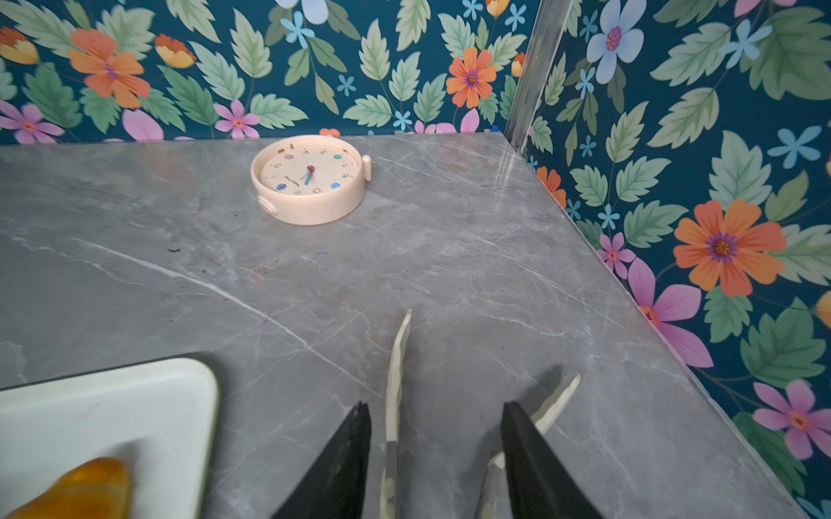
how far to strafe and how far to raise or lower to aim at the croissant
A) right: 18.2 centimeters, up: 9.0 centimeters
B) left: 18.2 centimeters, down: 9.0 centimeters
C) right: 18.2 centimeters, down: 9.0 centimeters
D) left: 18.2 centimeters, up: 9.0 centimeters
B)
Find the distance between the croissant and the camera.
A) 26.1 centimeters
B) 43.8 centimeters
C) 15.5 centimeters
C)
